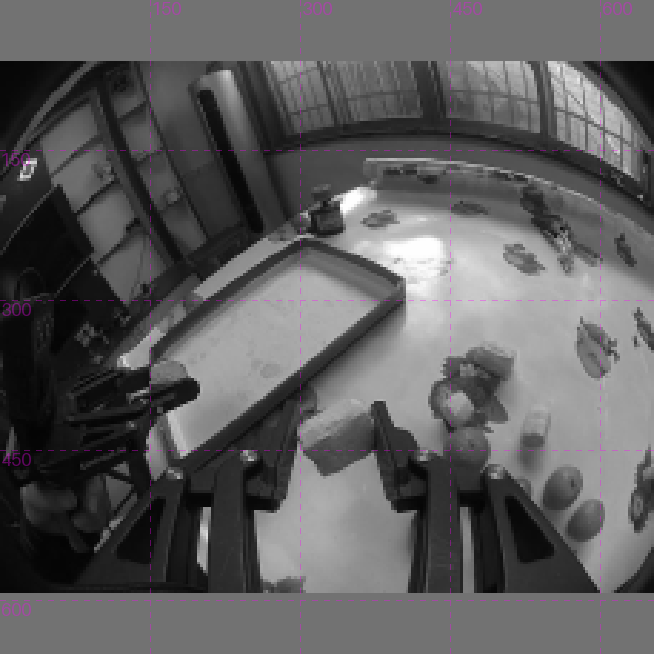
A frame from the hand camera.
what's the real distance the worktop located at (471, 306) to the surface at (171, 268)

216.4 cm

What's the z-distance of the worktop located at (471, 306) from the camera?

25.1 cm

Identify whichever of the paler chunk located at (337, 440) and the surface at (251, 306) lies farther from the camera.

the surface at (251, 306)

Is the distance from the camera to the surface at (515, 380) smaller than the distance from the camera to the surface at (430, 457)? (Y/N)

N

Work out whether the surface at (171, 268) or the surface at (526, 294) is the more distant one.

the surface at (171, 268)

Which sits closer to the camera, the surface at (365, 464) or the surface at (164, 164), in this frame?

the surface at (365, 464)

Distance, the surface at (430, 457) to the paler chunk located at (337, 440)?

3.7 cm

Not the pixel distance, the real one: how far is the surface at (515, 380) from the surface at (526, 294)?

13.5 cm

